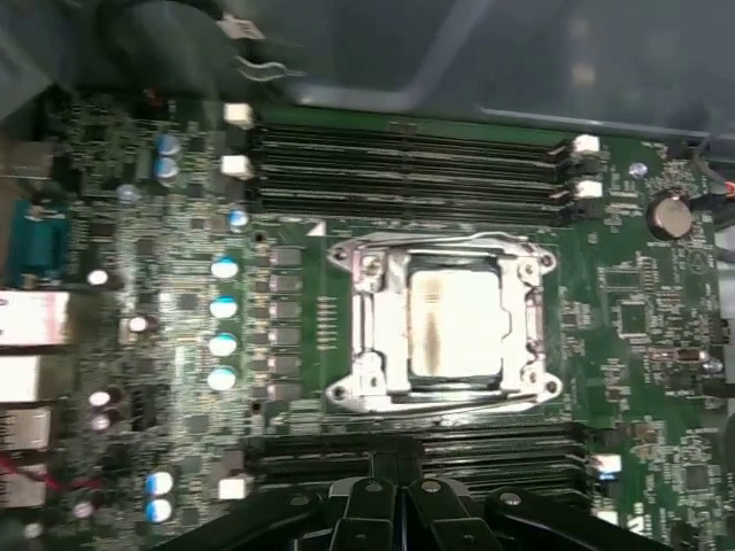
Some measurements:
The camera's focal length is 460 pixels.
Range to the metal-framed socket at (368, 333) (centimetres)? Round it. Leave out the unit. 18
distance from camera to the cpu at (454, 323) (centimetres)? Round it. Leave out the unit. 19
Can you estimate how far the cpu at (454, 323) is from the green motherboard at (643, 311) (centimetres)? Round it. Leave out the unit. 10
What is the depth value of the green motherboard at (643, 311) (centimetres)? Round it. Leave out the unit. 22
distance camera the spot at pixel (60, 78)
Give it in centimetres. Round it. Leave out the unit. 14
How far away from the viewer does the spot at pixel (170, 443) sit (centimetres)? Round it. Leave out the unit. 17
